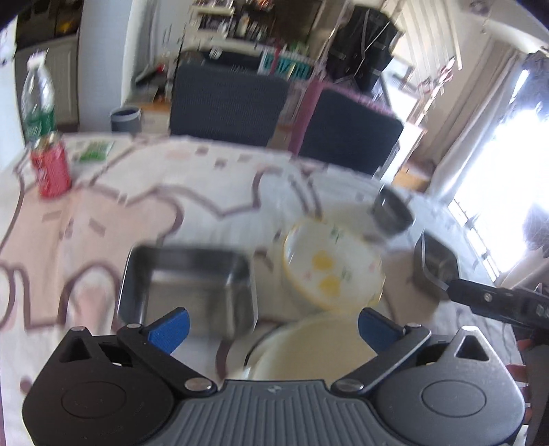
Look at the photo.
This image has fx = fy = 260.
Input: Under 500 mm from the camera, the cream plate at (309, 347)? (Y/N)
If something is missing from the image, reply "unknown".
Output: Y.
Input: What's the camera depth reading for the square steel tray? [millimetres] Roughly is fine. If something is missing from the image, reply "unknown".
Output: 292 mm from the camera.
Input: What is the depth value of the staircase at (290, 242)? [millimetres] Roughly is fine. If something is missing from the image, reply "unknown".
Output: unknown
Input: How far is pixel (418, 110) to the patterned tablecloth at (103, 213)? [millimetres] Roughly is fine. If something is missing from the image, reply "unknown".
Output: It comes to 2479 mm.
